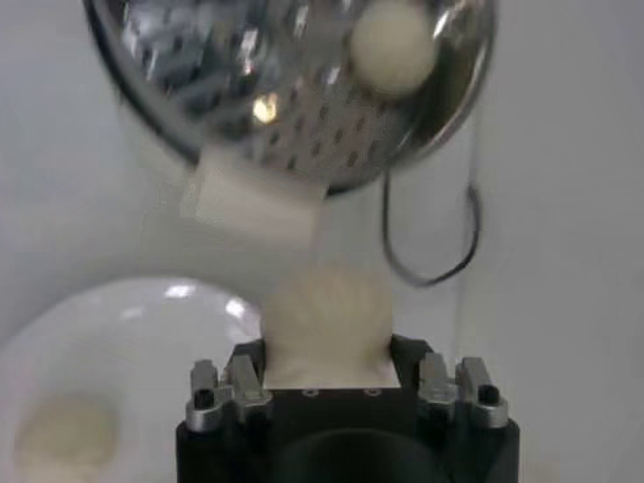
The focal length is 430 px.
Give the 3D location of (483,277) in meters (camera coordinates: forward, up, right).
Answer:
(0.597, -0.050, 0.221)

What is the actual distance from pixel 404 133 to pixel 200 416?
11.88 inches

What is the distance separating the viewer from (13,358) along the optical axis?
1.210ft

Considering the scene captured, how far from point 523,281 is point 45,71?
0.64 meters

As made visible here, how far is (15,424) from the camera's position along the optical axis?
37.2 centimetres

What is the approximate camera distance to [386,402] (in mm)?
157

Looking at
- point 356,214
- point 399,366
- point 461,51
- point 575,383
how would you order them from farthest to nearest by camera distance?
point 575,383 > point 356,214 > point 461,51 > point 399,366

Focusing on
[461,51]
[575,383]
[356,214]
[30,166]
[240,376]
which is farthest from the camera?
[575,383]

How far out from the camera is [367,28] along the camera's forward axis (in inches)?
13.43

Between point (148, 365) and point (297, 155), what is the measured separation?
0.26m

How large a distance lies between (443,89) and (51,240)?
37.9 centimetres

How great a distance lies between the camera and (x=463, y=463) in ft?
0.43

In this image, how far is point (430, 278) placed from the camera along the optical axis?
1.851 feet

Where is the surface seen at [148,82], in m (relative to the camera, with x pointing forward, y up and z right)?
(0.296, 0.110, -0.120)

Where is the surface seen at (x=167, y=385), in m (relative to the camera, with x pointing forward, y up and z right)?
(0.427, -0.144, -0.156)

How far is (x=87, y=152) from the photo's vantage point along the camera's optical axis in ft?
1.38

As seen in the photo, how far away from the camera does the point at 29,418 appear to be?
37.7 centimetres

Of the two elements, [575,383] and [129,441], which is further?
[575,383]

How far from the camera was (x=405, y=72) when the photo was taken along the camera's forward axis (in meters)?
0.34

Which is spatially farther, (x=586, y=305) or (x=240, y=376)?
(x=586, y=305)

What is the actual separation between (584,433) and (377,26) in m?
0.65

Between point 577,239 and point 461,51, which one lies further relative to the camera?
point 577,239

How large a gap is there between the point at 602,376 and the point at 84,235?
29.40 inches
